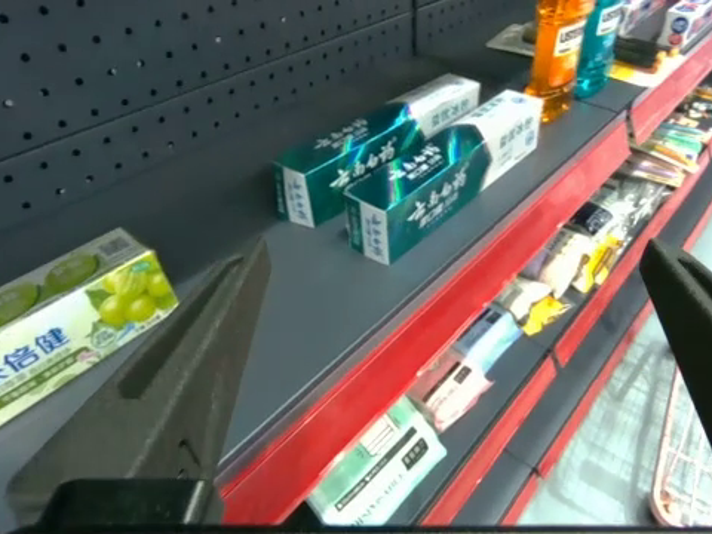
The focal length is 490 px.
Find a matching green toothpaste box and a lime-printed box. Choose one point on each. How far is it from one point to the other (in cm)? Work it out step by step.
Matching green toothpaste box: at (328, 163), depth ≈ 36.0 cm
Lime-printed box: at (34, 333), depth ≈ 25.7 cm
Gap in the image plane ≈ 17.8 cm
Depth gap = 36.0 − 25.7 = 10.3 cm
Straight-line distance = √(gap in the image plane² + depth gap²) = √(17.8² + 10.3²) = 20.6 cm
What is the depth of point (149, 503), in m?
0.064
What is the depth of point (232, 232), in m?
0.381
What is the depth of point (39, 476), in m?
0.067
